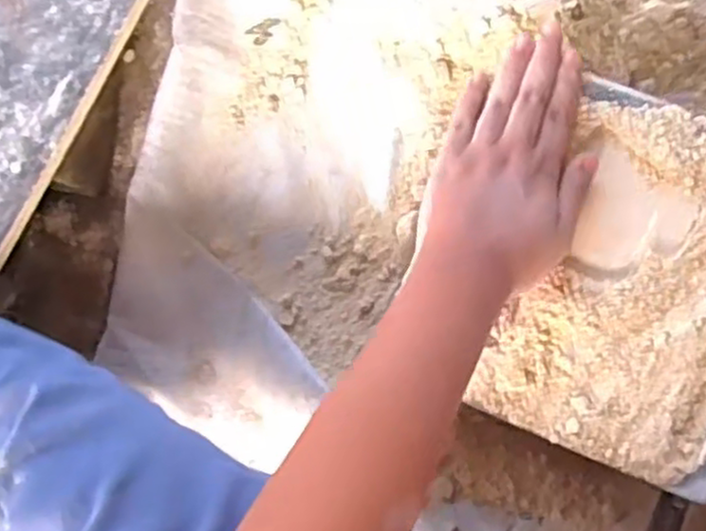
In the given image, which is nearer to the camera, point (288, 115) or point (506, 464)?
point (506, 464)

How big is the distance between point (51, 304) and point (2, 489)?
0.281 meters

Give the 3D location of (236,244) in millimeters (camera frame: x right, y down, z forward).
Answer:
(-105, -17, 678)

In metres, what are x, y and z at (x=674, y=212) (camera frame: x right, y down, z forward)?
(0.217, -0.034, 0.506)

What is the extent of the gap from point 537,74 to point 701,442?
26.7 centimetres

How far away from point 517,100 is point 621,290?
145 millimetres

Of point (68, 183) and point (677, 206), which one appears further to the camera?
point (68, 183)

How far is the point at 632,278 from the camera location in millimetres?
496

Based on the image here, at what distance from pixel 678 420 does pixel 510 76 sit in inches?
10.10

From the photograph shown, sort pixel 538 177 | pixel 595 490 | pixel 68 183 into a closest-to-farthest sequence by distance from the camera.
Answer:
pixel 538 177 → pixel 595 490 → pixel 68 183

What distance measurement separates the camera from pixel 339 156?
666 millimetres

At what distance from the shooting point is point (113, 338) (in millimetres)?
675

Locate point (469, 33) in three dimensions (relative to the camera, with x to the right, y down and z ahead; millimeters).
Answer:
(95, -186, 631)

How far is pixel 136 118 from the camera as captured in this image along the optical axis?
71.2 centimetres

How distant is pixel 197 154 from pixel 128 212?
0.081 m

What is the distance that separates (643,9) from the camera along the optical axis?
23.90 inches

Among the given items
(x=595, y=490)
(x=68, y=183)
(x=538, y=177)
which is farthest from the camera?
(x=68, y=183)

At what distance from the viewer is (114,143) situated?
71.0 centimetres

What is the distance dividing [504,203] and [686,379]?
168mm

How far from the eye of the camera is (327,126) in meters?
0.673

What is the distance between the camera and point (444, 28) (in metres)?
0.640

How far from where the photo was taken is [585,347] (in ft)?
1.621

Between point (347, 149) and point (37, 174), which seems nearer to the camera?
point (37, 174)
